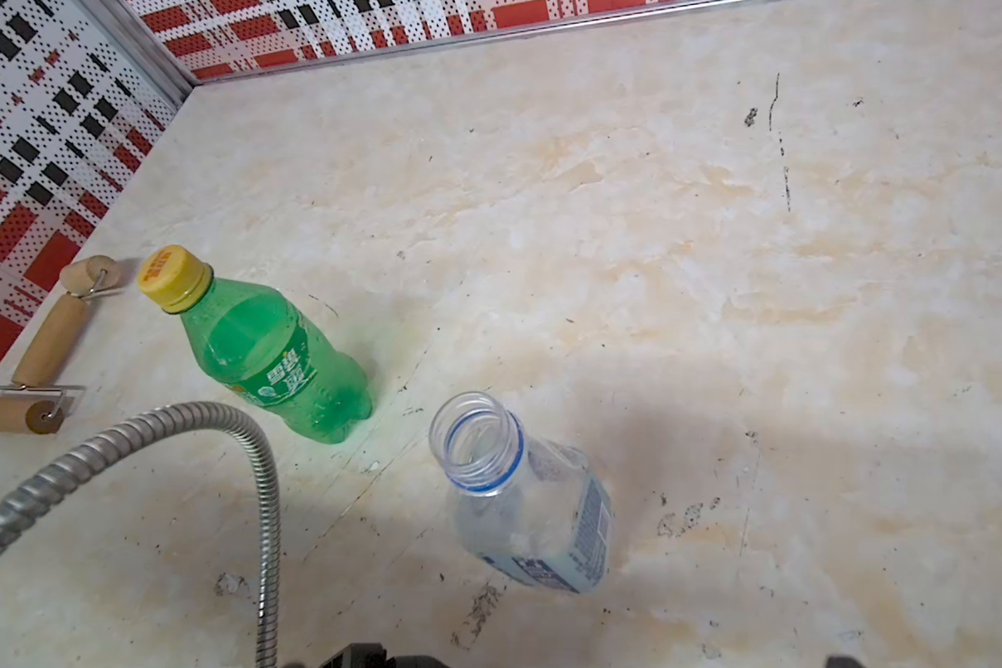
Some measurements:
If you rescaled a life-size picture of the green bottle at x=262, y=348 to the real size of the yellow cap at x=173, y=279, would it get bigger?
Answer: no
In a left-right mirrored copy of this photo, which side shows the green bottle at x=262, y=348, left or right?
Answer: right
